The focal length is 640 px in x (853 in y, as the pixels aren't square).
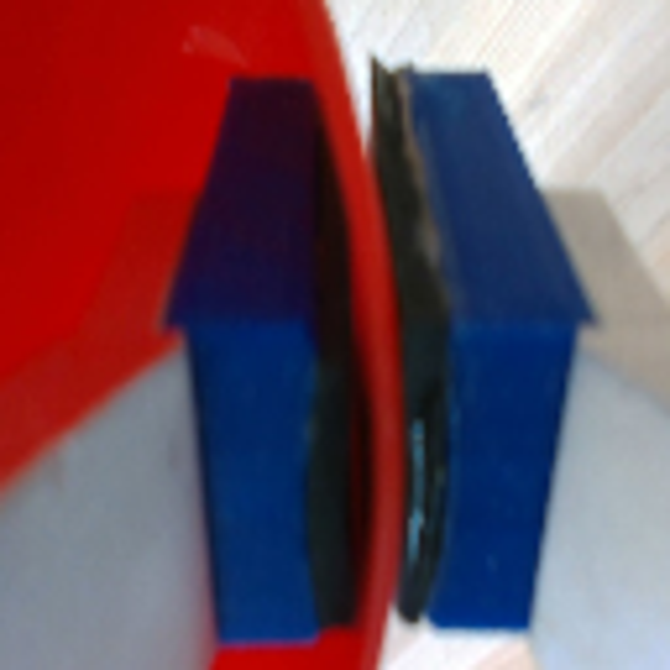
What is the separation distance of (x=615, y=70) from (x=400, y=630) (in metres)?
0.236

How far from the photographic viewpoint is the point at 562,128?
0.239 meters

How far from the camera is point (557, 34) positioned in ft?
0.741

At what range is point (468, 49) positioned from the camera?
0.228 metres

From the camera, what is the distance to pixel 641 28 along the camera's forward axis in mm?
225

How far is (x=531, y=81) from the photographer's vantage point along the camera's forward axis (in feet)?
0.761

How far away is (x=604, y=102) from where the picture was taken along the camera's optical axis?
9.26 inches

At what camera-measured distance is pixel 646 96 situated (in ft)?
0.768

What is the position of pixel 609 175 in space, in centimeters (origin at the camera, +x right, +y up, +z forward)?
(10.3, 4.5, 24.6)

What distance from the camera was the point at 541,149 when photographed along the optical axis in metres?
0.242

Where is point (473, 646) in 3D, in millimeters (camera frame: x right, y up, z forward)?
(75, -128, 356)

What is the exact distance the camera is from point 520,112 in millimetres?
237

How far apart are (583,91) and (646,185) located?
1.57 inches

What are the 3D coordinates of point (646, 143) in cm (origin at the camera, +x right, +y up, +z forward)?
(11.5, 5.2, 24.1)
